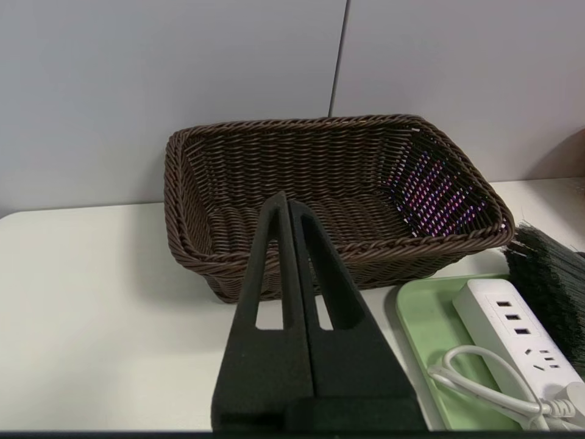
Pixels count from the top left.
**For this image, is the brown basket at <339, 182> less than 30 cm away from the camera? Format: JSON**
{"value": false}

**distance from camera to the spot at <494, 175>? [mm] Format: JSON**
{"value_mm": 564}

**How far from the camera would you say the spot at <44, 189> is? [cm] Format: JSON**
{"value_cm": 43.8}

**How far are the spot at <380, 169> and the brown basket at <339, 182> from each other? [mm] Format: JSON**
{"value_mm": 53}

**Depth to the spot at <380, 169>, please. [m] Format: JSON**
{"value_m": 0.496}

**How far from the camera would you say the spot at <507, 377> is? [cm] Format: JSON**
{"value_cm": 32.2}

